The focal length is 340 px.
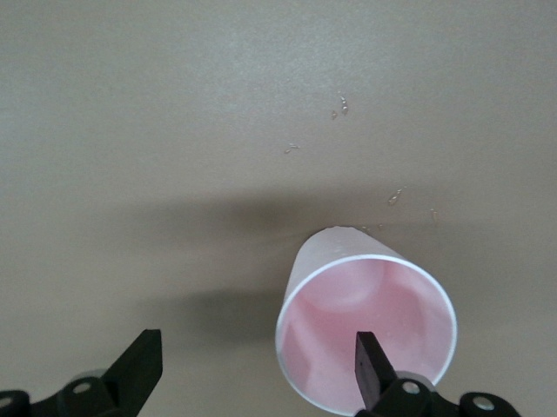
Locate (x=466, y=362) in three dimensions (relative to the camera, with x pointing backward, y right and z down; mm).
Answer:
(-233, 130, 105)

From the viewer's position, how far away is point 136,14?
183 mm

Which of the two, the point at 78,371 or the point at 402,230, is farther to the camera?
the point at 78,371

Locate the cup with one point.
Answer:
[366,326]

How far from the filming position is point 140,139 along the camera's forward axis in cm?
19.9

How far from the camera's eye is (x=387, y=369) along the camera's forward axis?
117 millimetres

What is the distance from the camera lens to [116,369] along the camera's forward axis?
116mm

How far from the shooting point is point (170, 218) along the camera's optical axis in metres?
0.210

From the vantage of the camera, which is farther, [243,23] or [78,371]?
[78,371]

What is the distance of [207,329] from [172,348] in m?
0.029

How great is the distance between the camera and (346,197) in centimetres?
20.7

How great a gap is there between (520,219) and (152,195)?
0.229 meters

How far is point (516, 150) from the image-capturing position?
0.199 metres

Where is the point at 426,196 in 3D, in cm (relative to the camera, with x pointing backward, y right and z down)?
(-20.6, 8.9, -1.0)

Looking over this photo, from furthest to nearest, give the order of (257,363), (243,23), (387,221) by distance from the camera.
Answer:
(257,363), (387,221), (243,23)

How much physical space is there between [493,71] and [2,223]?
0.310 meters

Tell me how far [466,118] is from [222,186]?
0.489ft

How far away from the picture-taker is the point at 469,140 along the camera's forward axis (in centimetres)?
19.8
